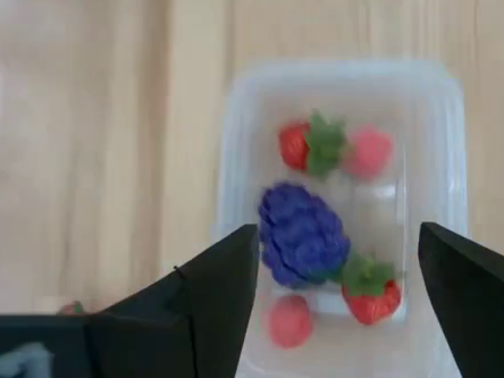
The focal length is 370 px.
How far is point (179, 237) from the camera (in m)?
0.248
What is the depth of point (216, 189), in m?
0.248
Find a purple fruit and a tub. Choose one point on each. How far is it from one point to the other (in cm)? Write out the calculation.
Purple fruit: pixel (303, 233), depth ≈ 19.1 cm
Tub: pixel (235, 140), depth ≈ 24.7 cm
Gap in the image plane ≈ 7.0 cm
Depth gap = 24.7 - 19.1 = 5.6 cm
Straight-line distance = √(gap in the image plane² + depth gap²) = √(7.0² + 5.6²) = 9.0 cm
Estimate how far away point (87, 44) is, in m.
0.273
